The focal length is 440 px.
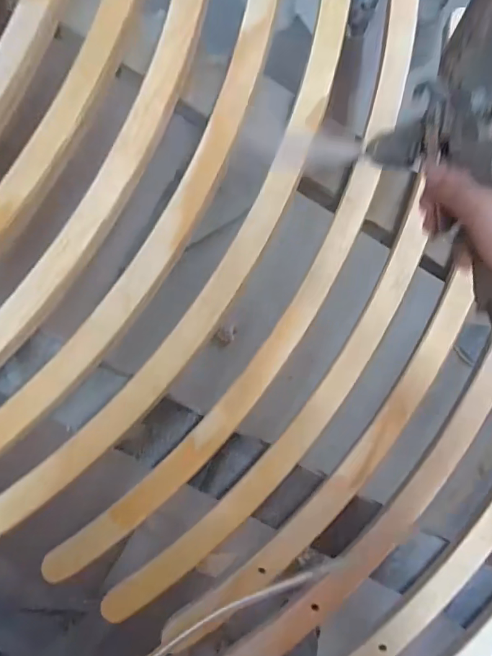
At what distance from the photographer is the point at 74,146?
637mm

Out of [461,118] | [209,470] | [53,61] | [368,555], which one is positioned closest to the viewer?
[461,118]

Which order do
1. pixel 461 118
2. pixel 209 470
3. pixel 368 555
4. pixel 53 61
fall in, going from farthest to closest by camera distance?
pixel 53 61 → pixel 209 470 → pixel 368 555 → pixel 461 118

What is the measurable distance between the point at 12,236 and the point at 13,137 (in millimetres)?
130

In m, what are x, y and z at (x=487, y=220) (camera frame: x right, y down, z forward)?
(0.163, -0.070, 0.294)

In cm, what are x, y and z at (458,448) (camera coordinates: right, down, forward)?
(26.2, 14.9, 50.8)

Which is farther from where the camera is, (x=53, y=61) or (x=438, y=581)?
(x=53, y=61)

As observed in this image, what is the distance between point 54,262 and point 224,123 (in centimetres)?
26.9

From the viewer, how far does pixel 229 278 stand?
22.65 inches

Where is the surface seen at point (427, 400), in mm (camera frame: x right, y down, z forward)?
(300, 121, 693)

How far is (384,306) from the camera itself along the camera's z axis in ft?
1.82

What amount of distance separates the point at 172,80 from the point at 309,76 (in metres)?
0.17

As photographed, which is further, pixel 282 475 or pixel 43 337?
pixel 43 337

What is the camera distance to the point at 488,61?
0.31 m

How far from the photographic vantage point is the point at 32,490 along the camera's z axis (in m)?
0.54

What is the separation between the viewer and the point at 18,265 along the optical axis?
2.095 feet

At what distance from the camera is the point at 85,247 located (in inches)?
23.47

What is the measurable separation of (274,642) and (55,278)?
1.702ft

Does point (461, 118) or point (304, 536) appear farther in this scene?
point (304, 536)

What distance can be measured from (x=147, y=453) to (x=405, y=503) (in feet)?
1.11

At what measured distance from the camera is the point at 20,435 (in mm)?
565

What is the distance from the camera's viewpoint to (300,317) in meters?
0.57

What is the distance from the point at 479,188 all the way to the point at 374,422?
1.031 feet
